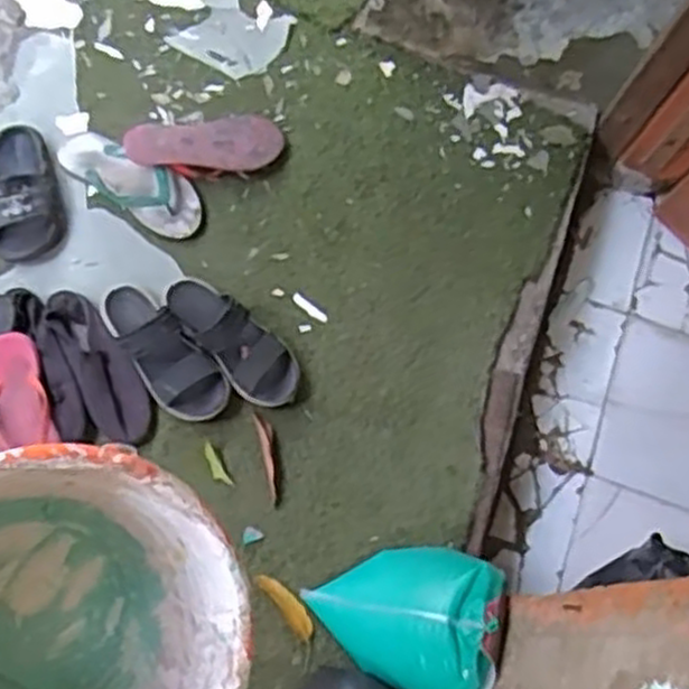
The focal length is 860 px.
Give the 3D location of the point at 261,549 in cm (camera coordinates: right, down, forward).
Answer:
(-11.9, 29.6, 124.3)

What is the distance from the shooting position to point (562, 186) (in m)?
1.488

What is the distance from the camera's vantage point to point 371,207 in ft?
4.710

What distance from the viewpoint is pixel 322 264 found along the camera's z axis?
139.6 cm

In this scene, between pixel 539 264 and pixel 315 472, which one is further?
pixel 539 264

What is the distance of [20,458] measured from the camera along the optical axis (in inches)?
20.34

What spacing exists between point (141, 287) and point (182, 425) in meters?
0.234

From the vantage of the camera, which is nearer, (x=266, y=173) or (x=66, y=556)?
(x=66, y=556)

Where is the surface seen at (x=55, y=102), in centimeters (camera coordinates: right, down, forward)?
(-48.4, -40.5, 147.1)

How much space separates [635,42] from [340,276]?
23.51 inches

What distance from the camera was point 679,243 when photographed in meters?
1.595

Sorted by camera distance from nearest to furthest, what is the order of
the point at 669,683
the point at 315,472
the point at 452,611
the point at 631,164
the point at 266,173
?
the point at 669,683, the point at 452,611, the point at 315,472, the point at 266,173, the point at 631,164

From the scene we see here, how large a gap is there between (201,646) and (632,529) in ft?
3.253

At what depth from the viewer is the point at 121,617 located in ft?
2.228

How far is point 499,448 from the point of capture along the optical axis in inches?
51.83

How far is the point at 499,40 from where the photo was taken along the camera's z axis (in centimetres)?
146.0

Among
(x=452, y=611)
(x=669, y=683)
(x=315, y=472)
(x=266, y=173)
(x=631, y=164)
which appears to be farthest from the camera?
(x=631, y=164)

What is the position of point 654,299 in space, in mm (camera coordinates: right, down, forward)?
(566, -82, 1556)

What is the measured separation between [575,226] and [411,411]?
0.508m

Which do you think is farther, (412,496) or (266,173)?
(266,173)

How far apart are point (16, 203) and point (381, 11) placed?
2.243ft

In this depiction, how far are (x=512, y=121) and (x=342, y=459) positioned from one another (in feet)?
2.220

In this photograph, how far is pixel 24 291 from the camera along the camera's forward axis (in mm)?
1305
